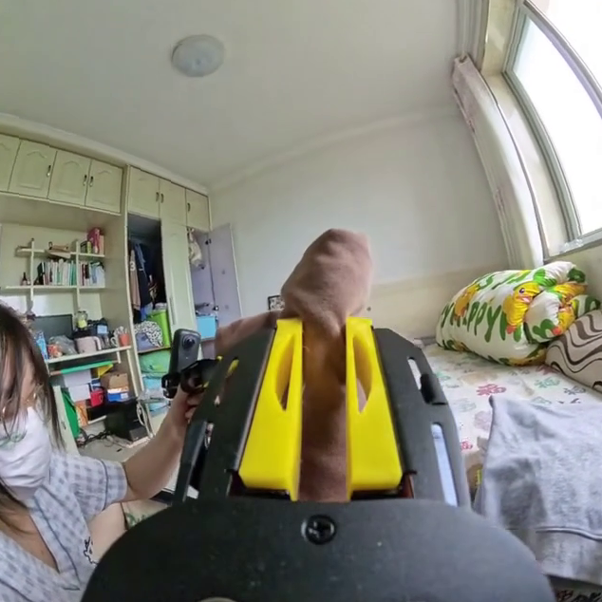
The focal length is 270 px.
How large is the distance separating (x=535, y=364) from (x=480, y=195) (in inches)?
80.39

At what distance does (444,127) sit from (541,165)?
4.425 feet

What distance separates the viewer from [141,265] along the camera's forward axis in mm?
2847

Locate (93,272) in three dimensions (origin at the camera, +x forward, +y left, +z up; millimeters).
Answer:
(2644, 2446, 373)

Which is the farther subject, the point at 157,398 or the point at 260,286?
the point at 260,286

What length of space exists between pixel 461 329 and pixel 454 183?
5.785 ft

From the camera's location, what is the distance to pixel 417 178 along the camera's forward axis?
2623 mm

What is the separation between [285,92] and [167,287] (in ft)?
8.244

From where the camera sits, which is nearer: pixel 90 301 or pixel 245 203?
pixel 90 301

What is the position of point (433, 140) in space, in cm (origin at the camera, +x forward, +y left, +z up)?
(252.6, -145.6, 187.5)

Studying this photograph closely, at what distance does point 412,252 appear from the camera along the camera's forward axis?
2650 millimetres

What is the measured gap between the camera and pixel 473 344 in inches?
58.25

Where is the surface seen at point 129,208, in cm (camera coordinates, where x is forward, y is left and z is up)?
(265.4, 196.5, 107.7)

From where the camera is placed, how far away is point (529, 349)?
3.428 ft

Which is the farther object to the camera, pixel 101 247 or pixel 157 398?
pixel 101 247

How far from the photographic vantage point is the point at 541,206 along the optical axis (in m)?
1.505

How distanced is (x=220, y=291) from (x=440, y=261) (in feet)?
9.369

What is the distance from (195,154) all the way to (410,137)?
262.0 centimetres

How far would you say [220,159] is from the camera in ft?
10.782

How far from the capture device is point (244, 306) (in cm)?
356.9

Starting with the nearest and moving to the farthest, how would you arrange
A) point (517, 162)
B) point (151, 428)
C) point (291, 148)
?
point (517, 162)
point (151, 428)
point (291, 148)

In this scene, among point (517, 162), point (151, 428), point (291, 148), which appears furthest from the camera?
point (291, 148)

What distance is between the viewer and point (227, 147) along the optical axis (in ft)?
10.017
